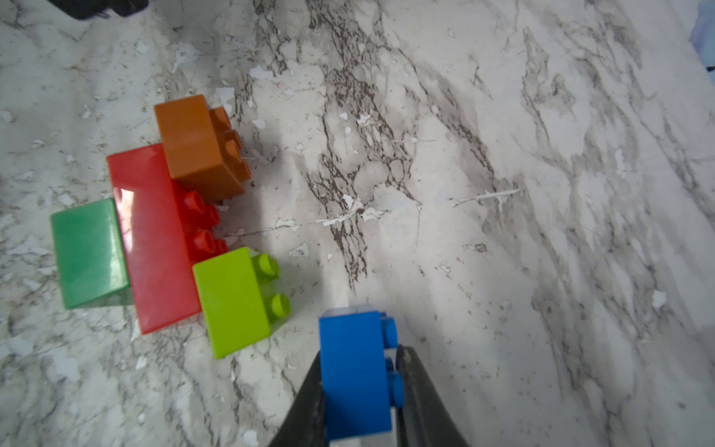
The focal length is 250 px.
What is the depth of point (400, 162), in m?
0.146
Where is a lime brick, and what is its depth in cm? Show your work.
Location: (232, 301)
Edge pixels: (228, 252), (255, 342)
Apparent size = sqrt((255 - 228)^2 + (342 - 252)^2) = 94 px
Actual size ≈ 3.1 cm
Depth = focal length * actual size / apparent size = 250 * 3.1 / 94 = 8.2 cm
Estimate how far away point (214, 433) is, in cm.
10.4
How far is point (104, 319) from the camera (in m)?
0.107
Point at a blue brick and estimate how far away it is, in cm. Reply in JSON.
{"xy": [353, 371], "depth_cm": 7.7}
